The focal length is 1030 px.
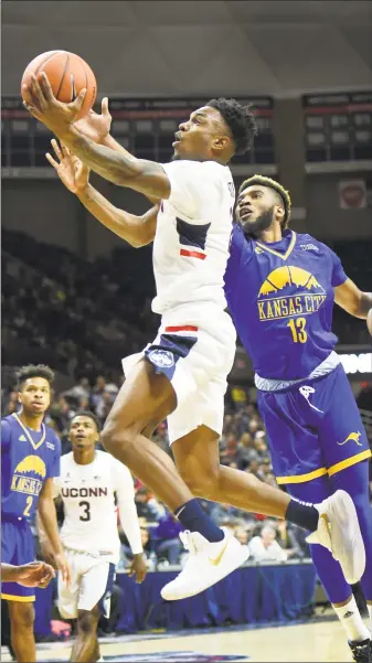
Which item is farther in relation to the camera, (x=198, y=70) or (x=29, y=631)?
(x=198, y=70)

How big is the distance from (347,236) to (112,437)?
2051cm

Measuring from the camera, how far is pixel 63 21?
19.9 meters

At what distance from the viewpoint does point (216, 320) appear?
4.44 metres

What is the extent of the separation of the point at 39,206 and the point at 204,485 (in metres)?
19.8

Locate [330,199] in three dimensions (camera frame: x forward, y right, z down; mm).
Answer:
(24031, 3364, -3081)

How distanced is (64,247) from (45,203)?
111 centimetres

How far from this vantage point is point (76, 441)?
883cm

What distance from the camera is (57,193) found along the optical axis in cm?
2383

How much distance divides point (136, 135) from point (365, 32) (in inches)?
226

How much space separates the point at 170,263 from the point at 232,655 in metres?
6.02

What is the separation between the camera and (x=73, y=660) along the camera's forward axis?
27.0 feet

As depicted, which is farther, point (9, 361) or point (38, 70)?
point (9, 361)

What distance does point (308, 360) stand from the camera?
5.39m

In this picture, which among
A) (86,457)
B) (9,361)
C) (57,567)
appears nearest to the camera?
(57,567)

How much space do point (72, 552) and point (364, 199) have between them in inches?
663

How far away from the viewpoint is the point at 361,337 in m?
23.0

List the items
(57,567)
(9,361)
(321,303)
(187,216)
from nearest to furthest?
(187,216) → (321,303) → (57,567) → (9,361)

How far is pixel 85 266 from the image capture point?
2302 centimetres

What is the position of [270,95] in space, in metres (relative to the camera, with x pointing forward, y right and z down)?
(21.86, 1.80, -5.00)

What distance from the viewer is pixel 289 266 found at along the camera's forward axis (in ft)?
18.1

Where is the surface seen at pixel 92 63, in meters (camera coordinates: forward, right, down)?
(20.22, -1.84, -5.25)

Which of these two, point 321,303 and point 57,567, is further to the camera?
point 57,567
